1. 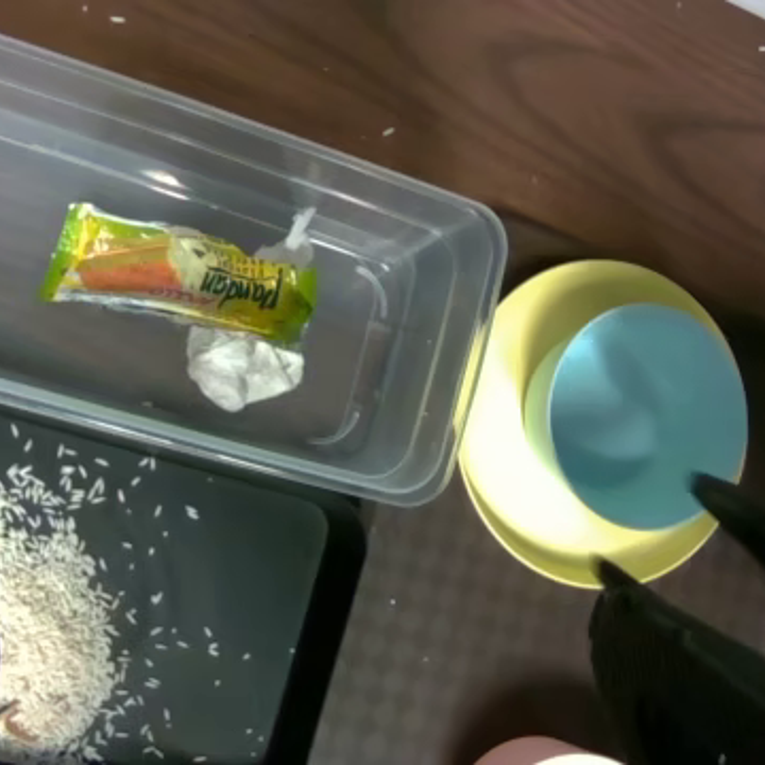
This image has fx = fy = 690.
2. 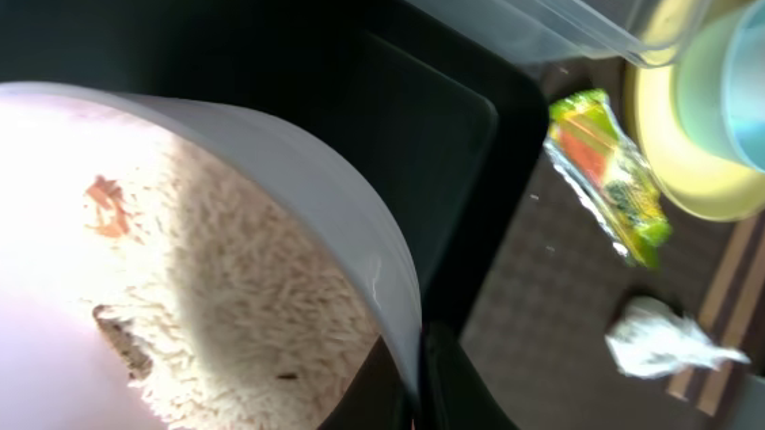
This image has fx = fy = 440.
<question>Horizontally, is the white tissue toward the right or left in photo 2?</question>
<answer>right</answer>
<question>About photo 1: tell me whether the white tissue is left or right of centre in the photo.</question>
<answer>left</answer>
